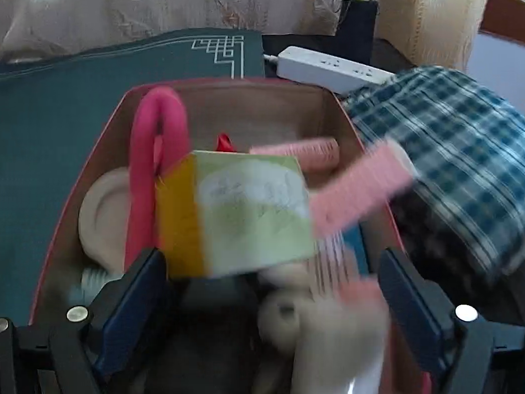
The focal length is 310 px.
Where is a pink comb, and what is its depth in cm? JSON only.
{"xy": [357, 187], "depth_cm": 14.9}
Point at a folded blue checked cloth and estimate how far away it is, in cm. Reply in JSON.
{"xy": [467, 152], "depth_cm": 19.3}
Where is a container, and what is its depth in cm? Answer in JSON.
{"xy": [68, 226], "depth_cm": 14.7}
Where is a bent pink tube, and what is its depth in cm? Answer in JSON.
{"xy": [152, 172], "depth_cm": 17.3}
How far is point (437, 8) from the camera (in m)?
0.365
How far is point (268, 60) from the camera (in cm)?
39.6
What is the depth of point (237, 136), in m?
0.285
